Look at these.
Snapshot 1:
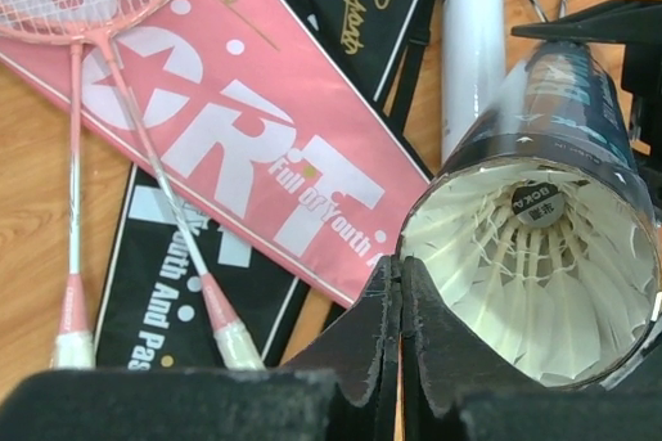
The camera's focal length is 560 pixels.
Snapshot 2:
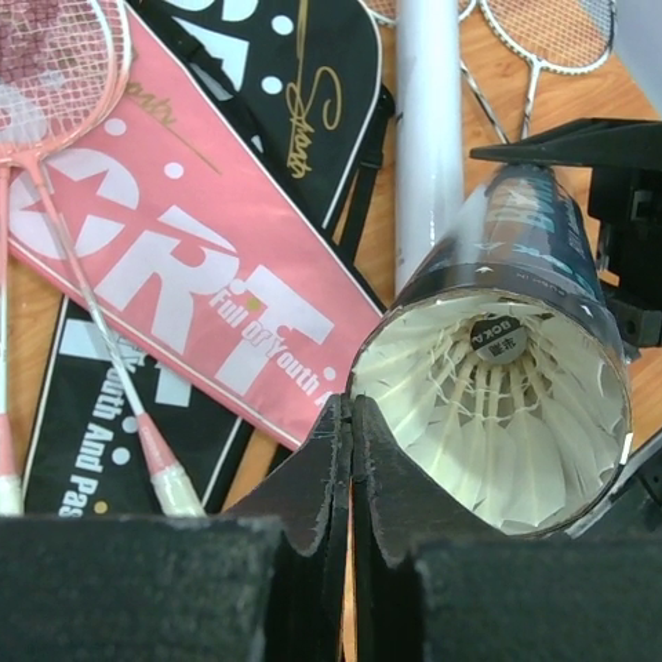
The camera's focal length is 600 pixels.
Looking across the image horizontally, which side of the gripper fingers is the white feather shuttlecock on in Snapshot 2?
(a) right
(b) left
a

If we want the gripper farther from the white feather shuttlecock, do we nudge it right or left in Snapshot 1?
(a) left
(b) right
a

